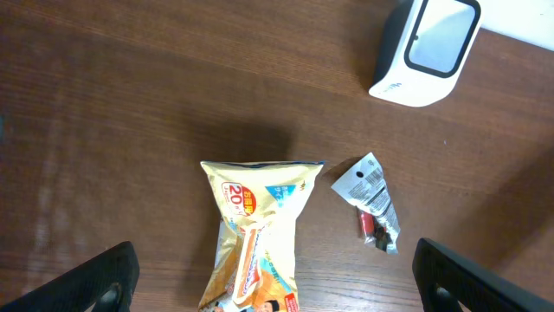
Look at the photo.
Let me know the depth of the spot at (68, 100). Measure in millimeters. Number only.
307

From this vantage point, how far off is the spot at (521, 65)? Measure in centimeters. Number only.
43.6

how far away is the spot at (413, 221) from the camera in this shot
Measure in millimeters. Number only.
398

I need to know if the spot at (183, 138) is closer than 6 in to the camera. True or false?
False.

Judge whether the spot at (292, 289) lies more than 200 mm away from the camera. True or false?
True.

